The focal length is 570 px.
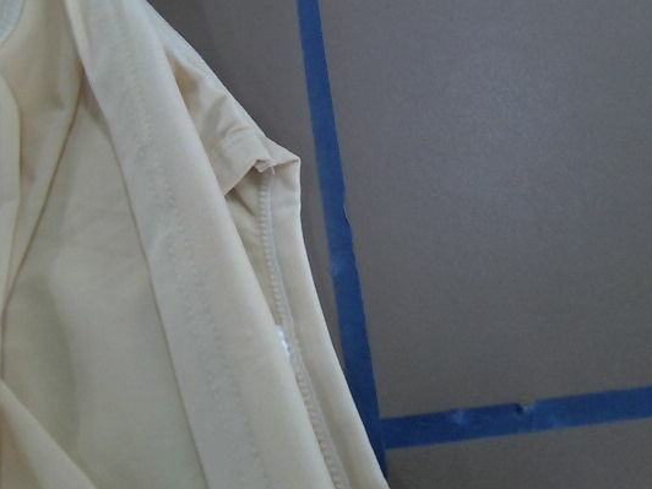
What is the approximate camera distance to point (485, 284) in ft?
0.68

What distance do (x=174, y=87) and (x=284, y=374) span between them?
12.0cm

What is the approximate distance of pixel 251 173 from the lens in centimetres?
22.9

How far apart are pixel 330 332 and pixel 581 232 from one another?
10.1 centimetres

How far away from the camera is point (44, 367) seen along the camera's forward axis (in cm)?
20.4

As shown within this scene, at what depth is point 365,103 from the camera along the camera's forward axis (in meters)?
0.24

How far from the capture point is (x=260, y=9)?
0.26 meters

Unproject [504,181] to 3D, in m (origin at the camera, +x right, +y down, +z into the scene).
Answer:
(0.070, -0.024, 0.221)

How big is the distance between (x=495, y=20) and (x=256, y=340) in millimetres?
174

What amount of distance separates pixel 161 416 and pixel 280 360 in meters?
0.04

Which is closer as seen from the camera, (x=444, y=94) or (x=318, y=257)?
(x=318, y=257)

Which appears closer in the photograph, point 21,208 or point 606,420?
point 606,420

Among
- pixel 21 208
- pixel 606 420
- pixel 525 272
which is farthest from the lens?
pixel 21 208

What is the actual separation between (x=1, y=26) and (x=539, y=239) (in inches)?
9.10

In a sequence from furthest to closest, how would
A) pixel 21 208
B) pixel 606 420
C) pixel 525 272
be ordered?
pixel 21 208, pixel 525 272, pixel 606 420

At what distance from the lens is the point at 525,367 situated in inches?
7.65

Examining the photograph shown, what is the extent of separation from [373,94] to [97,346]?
14.7 cm

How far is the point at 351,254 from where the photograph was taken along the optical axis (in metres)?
0.22

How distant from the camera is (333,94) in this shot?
0.24 metres

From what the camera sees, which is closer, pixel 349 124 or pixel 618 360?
pixel 618 360

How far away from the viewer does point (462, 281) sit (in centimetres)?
20.8

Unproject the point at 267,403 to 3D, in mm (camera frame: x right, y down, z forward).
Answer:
(-19, 52, 186)

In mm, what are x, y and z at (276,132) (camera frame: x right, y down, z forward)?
(-21, -47, 238)
